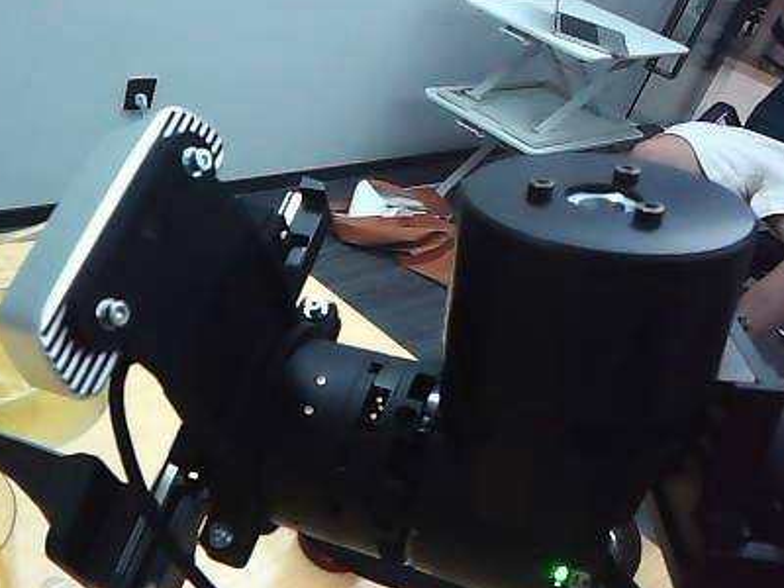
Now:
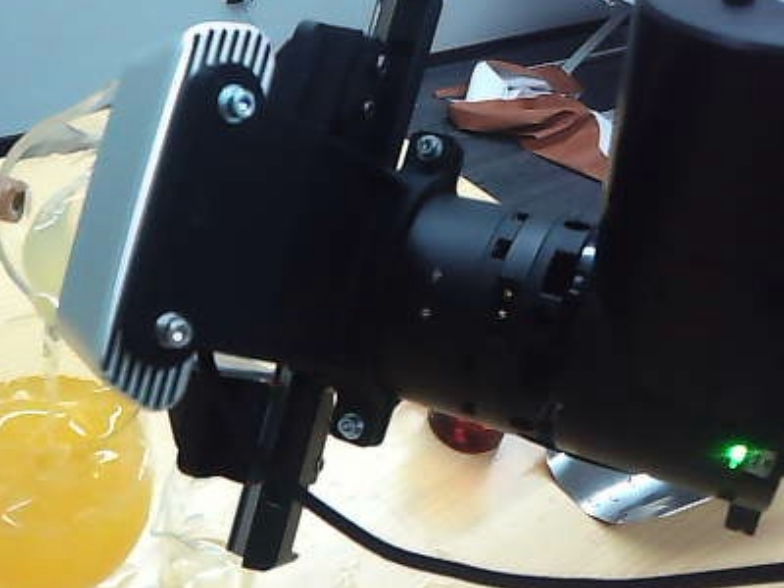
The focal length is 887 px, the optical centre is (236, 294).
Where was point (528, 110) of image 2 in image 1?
[404, 228]
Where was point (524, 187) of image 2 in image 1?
[398, 299]
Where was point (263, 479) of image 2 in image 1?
moved
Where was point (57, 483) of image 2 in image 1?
out of view
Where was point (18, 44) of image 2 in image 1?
out of view
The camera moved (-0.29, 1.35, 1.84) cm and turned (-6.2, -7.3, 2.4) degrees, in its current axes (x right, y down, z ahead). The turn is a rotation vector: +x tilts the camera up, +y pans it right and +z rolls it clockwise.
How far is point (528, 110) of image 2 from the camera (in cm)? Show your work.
Match in image 1: (404, 228)
Lens distortion: small
Corrected for the turn = (404, 228) rotated by (6.2, 7.3, -2.4) degrees = (523, 117)
Parallax in y = 117 - 110 = 7 px, too small to triangulate
Depth ≈ 270.3 cm
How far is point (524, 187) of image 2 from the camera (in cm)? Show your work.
Match in image 1: (398, 299)
Lens distortion: small
Corrected for the turn = (398, 299) rotated by (6.2, 7.3, -2.4) degrees = (518, 192)
Parallax in x = 518 - 524 = -6 px, too small to triangulate
Depth ≈ 250.9 cm
